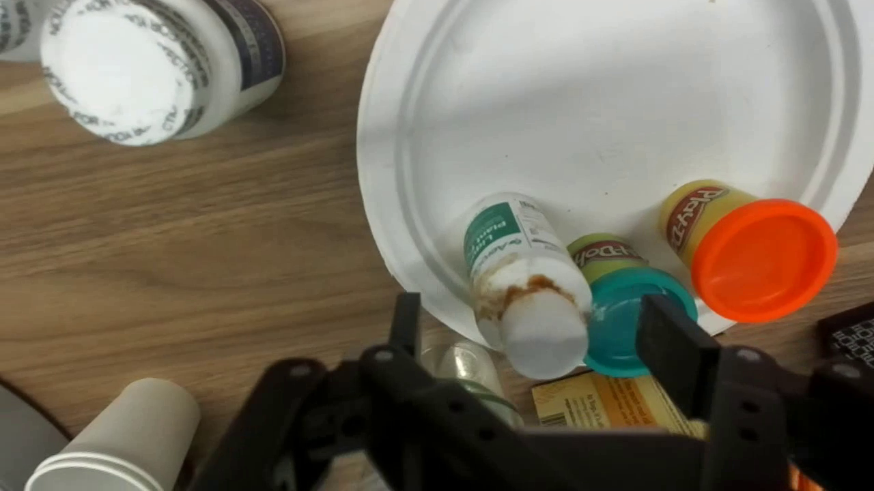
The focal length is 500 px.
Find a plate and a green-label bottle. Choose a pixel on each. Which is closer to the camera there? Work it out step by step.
Plate: pixel (586, 108), depth ≈ 21.7 cm
Green-label bottle: pixel (522, 272), depth ≈ 16.9 cm
Compare the depths: 16.9 < 21.7
Answer: green-label bottle
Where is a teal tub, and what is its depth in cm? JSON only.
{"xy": [614, 314], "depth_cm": 20.2}
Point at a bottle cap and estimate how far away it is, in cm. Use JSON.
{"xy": [119, 74], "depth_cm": 13.2}
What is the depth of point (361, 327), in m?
0.270
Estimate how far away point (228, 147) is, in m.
0.226
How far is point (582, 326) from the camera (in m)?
0.159
